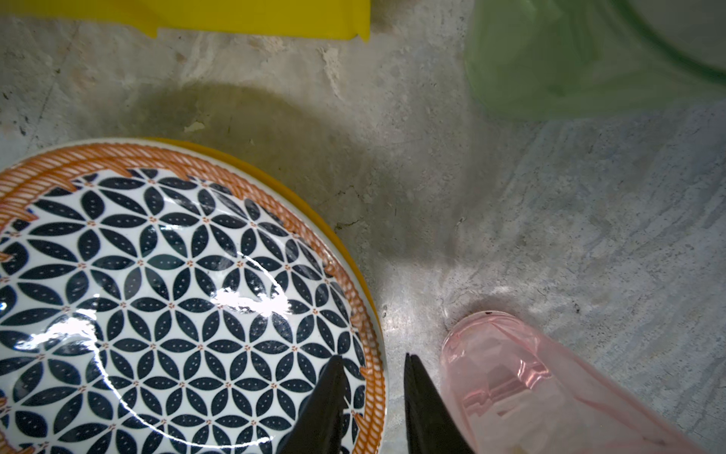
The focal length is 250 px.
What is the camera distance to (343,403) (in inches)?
3.10

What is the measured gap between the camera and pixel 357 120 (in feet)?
0.448

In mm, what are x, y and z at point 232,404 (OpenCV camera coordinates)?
(-82, 98, 148)

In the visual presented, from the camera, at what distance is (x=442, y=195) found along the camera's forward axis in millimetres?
143

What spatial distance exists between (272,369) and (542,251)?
16.6 centimetres

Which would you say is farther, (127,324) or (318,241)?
(127,324)

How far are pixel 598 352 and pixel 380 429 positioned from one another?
0.143 meters

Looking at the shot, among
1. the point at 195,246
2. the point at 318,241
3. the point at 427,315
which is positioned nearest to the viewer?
the point at 318,241

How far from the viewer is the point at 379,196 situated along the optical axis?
14.3 centimetres

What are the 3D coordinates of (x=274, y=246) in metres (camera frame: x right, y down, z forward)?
(-0.049, 0.011, 0.127)

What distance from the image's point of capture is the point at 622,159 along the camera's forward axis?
13.9 centimetres

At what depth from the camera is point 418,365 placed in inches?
3.39

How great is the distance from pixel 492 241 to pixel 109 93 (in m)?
0.222

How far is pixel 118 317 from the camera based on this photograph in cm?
14.1

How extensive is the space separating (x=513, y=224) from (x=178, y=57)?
19.8 centimetres

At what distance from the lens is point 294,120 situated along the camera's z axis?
0.449ft

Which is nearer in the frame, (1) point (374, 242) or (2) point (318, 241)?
(2) point (318, 241)

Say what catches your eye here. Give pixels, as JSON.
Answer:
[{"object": "pink cup", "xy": [511, 377]}]
